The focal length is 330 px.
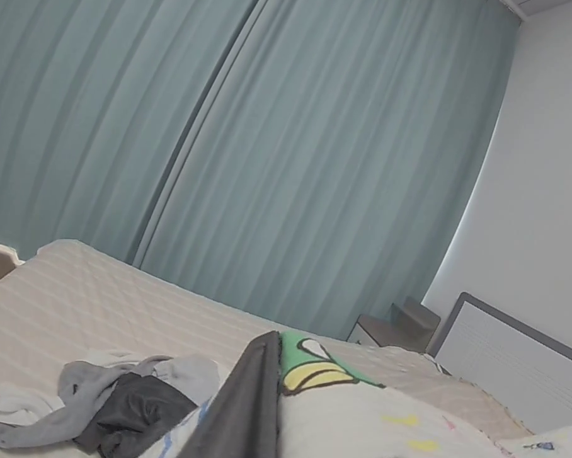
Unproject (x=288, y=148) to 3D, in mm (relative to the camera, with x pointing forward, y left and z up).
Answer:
(1617, -11, 407)

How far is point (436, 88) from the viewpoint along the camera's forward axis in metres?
1.752

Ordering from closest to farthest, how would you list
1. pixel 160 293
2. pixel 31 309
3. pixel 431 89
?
pixel 31 309
pixel 160 293
pixel 431 89

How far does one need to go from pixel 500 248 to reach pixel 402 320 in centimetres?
75.1

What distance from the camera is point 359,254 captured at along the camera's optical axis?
6.100 feet

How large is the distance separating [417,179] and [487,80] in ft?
2.957

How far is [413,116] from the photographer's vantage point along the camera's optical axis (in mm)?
1751

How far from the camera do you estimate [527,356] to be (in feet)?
4.188

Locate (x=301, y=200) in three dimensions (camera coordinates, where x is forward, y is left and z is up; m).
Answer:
(1.698, -0.080, 0.146)

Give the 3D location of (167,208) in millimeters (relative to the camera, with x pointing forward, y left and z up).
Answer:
(1543, 577, 88)

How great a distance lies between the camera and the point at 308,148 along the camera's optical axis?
164.1cm

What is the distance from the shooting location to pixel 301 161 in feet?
5.409

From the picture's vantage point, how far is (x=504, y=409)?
1164 millimetres

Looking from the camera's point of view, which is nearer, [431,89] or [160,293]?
[160,293]

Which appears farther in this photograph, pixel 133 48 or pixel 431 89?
pixel 431 89

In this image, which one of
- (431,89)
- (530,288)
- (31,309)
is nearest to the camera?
(31,309)

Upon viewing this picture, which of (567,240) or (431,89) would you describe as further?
(431,89)

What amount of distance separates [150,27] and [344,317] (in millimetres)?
1905

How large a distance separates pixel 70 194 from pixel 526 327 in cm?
228.1

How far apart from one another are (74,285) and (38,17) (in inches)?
53.83

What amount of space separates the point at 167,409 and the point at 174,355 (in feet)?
1.419

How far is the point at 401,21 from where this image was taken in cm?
160.3

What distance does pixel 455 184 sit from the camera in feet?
6.345
